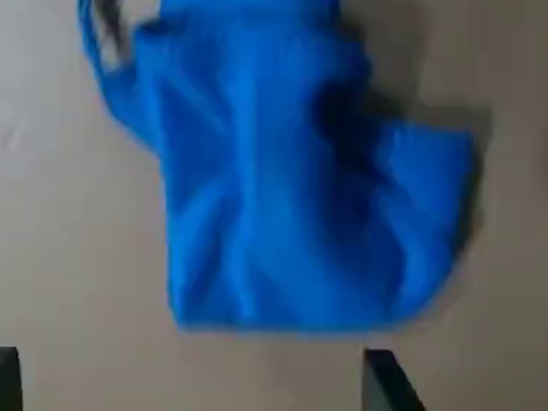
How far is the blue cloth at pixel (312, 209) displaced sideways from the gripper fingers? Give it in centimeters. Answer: right 3.6
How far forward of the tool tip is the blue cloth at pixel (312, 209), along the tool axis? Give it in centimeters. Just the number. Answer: 3.3
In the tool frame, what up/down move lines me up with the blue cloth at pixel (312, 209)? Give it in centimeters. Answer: up 3.3
